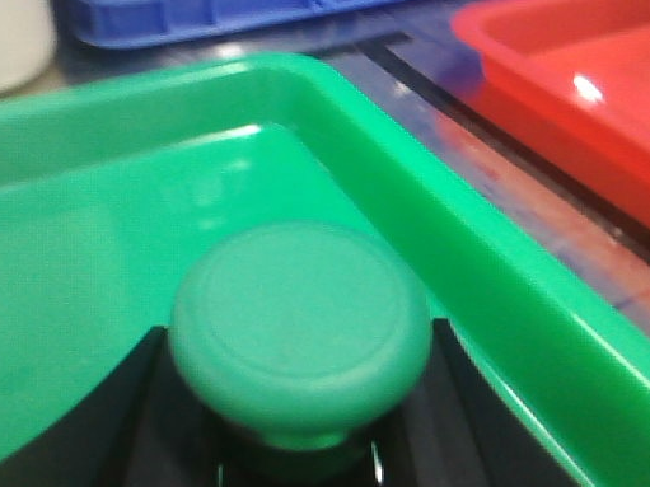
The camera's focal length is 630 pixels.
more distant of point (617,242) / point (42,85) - Point (42,85)
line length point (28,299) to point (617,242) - 22.2 centimeters
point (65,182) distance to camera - 27.8 centimeters
